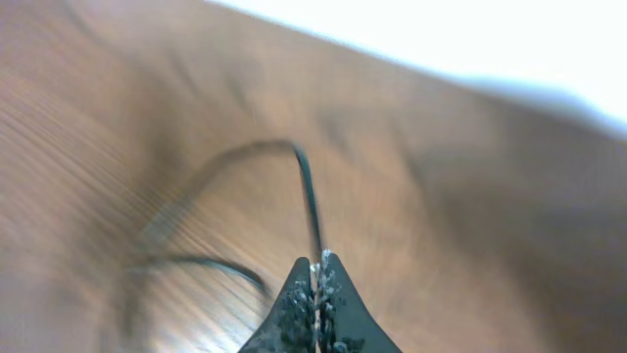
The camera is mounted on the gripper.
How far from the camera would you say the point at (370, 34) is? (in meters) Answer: approx. 0.314 m
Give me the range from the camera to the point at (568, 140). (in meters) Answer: approx. 0.257 m
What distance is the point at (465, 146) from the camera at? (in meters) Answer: approx. 0.267 m
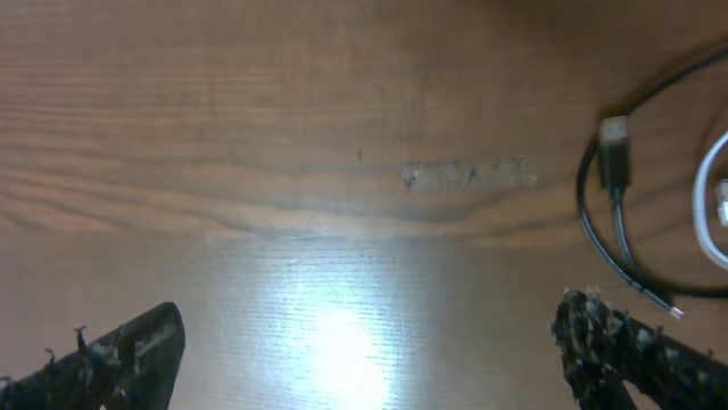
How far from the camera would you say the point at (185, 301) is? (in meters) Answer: approx. 0.277 m
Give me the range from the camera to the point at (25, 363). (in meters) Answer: approx. 0.311 m
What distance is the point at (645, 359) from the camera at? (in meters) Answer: approx. 0.065 m
